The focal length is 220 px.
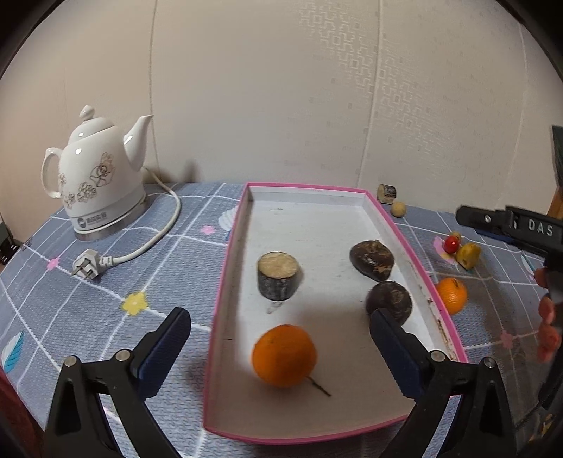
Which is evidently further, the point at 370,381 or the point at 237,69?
the point at 237,69

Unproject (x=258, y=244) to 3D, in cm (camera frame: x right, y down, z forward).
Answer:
(-2.4, -0.1, 24.5)

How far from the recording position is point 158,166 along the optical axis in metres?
0.374

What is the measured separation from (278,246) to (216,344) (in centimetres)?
13.8

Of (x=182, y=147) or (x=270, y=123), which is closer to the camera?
(x=270, y=123)

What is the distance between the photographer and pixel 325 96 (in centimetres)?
27.7

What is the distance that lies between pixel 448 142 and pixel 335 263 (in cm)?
33.3

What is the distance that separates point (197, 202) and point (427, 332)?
344 mm

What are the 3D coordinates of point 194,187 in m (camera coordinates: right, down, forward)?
(-0.155, -0.106, 0.363)

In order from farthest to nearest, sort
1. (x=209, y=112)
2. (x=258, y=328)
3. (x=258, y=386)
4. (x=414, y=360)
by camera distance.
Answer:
1. (x=209, y=112)
2. (x=258, y=328)
3. (x=258, y=386)
4. (x=414, y=360)

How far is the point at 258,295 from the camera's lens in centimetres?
18.9

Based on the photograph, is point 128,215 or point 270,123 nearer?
point 128,215

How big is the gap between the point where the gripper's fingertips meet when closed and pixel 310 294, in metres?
0.069

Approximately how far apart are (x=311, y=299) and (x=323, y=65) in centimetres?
33.3

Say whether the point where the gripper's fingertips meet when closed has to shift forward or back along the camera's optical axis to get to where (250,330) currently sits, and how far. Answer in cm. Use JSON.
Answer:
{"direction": "forward", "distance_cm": 3.0}

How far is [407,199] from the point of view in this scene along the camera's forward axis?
363 mm

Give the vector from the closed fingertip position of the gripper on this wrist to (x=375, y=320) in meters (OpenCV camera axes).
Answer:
(0.048, 0.003, -0.034)

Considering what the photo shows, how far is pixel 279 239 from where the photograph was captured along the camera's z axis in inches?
9.99

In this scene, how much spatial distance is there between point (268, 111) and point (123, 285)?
0.320 m

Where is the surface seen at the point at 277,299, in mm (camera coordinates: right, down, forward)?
(-2, 46, 183)

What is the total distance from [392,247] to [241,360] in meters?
0.210

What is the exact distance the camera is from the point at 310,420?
0.351ft

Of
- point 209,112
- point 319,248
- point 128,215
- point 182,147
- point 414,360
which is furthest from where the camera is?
point 182,147

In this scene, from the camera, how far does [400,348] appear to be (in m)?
0.070

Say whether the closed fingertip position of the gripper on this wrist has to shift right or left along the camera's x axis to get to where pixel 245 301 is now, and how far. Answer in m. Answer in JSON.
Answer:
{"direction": "left", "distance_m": 0.030}

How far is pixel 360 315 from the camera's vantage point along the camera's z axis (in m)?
0.175

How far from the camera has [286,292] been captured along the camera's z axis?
182 millimetres
